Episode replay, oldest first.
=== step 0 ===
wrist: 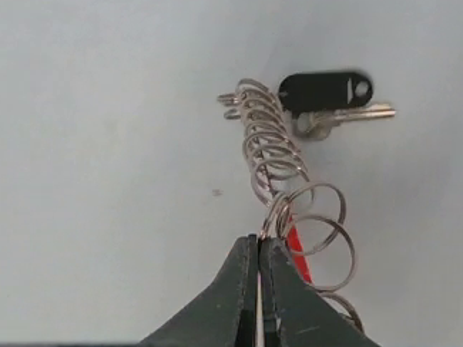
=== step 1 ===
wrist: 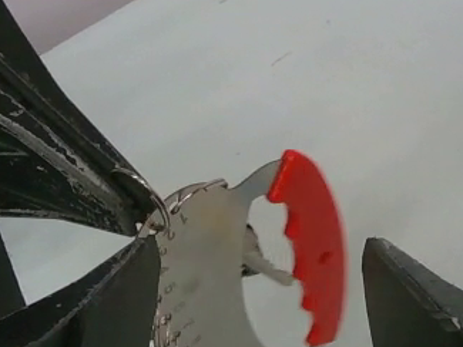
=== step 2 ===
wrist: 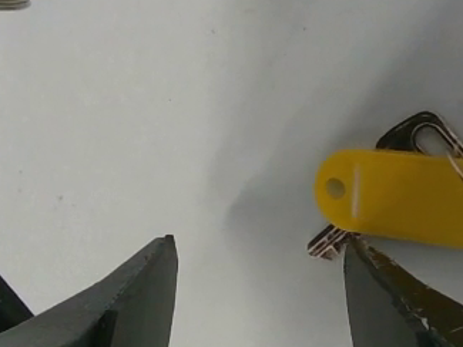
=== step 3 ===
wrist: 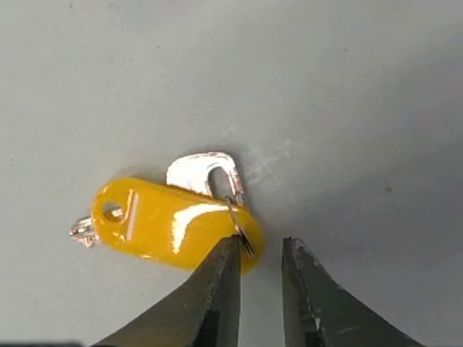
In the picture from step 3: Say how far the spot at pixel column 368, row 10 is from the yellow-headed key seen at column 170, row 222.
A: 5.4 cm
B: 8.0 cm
B
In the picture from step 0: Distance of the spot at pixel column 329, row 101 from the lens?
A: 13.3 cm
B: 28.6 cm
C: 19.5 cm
B
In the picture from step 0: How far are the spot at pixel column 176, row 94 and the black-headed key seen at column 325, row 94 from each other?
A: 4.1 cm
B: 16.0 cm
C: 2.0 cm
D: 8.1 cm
D
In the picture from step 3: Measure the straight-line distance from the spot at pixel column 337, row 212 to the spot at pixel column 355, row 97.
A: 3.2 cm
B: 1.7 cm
A
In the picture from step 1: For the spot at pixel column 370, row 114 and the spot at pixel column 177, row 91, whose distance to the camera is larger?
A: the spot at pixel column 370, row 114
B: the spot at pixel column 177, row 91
B
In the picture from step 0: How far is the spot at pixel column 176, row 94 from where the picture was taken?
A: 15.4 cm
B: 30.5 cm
B
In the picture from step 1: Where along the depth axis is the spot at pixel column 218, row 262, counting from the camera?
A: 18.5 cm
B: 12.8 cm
A
